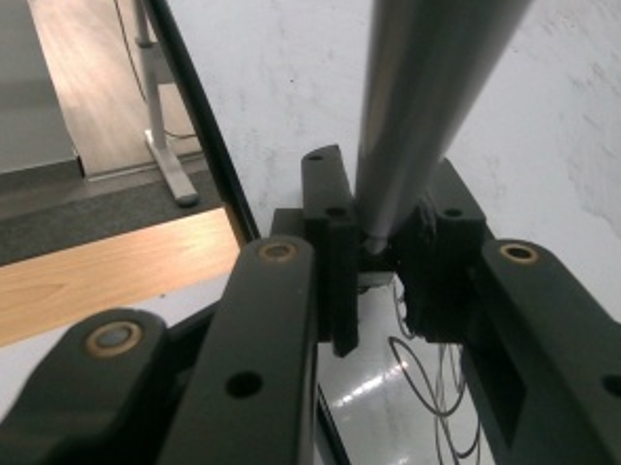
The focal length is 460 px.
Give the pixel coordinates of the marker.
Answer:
(432, 93)

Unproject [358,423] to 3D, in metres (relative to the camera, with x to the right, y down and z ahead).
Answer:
(0.012, 0.048, 0.114)

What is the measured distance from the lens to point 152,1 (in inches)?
4.79

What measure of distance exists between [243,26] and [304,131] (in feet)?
0.112

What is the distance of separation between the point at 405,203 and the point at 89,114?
2036 mm

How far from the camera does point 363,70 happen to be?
0.141m

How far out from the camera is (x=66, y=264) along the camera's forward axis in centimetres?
34.8

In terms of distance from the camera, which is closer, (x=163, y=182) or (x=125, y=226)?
(x=125, y=226)

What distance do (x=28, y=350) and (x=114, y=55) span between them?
245.1 centimetres

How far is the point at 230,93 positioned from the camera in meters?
0.122

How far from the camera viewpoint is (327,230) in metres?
0.086

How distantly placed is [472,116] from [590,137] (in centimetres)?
6.4

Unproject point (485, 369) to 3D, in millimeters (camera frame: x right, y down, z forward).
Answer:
(31, 24, 78)

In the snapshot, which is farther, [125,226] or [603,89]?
[125,226]

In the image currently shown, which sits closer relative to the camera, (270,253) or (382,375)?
(270,253)

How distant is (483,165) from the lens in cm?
15.2

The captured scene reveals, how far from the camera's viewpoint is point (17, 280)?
1.089 ft

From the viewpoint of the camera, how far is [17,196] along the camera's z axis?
1412 mm
